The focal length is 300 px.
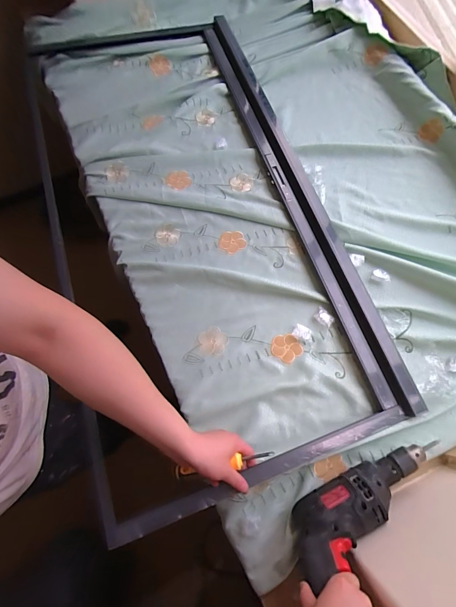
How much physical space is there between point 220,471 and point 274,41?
1.157 meters

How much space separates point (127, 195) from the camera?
73.4 cm

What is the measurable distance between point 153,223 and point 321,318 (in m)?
0.439

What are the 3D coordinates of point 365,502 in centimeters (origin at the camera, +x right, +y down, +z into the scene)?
(21.1, 30.5, 46.7)

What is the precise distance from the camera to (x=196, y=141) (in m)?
0.783

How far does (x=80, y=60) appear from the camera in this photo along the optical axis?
82.4 centimetres

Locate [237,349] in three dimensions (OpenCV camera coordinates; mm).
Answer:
(20, 95, 629)

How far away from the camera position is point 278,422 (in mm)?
585

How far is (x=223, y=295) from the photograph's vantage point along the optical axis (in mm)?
660

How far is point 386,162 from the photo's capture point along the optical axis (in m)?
0.779

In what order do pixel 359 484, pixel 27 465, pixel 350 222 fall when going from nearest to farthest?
pixel 359 484 < pixel 27 465 < pixel 350 222

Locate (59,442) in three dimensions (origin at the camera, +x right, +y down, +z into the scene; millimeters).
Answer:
(-352, 290, 632)

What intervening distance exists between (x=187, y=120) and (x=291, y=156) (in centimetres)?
28.9

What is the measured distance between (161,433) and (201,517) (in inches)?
46.69

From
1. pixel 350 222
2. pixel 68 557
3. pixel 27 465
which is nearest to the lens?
pixel 27 465

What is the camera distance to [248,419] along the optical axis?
1.896 feet

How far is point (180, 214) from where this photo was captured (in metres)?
0.721

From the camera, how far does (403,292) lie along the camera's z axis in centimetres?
65.9

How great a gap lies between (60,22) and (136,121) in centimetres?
38.3

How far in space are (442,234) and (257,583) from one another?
79.9 centimetres

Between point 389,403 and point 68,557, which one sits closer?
point 389,403

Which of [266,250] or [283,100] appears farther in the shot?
[283,100]

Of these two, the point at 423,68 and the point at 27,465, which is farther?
the point at 423,68
